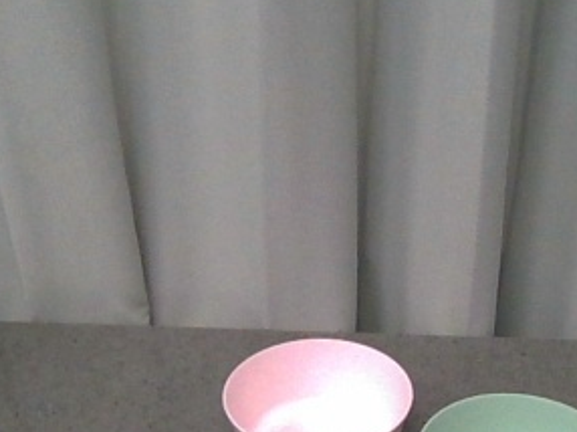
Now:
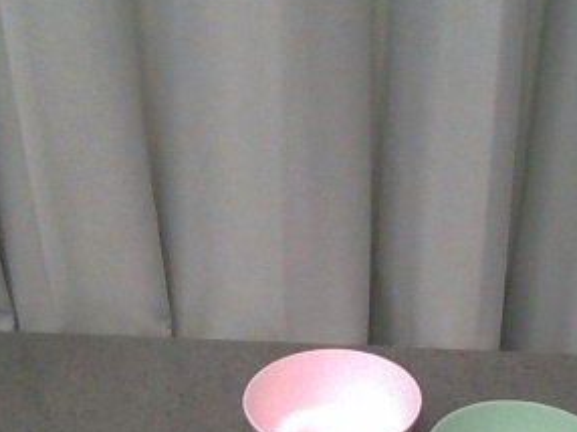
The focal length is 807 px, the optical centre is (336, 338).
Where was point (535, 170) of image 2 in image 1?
[531, 147]
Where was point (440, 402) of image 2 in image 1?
[432, 393]
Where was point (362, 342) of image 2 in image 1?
[349, 329]
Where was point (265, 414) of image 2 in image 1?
[246, 410]
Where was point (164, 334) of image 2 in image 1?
[141, 322]
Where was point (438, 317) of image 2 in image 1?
[429, 303]
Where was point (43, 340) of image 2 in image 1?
[13, 330]
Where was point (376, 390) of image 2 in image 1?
[364, 383]
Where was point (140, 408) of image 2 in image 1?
[115, 403]
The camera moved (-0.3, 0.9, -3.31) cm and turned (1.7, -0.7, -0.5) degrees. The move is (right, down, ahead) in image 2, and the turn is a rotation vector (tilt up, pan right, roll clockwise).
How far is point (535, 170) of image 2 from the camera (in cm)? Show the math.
Match in image 1: (531, 147)
Lens distortion: small
Corrected for the turn = (531, 147) rotated by (-1.7, 0.7, 0.5) degrees = (542, 173)
Disparity in x = 542 - 535 = 7 px, too small to triangulate
Depth ≈ 65.7 cm
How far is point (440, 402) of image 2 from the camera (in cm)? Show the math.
Match in image 1: (432, 393)
Lens distortion: small
Corrected for the turn = (432, 393) rotated by (-1.7, 0.7, 0.5) degrees = (442, 418)
Disparity in y = 418 - 402 = 16 px
Pixels from centre = 418 - 338 = 80 px
Depth = (focal length · move down - pixels from centre · move ahead) / disparity = (807 · 0.9 - 80 · (-3.31)) / 16 = (726.3 - (-264.8)) / 16 = 991.1 / 16 = 61.9 cm
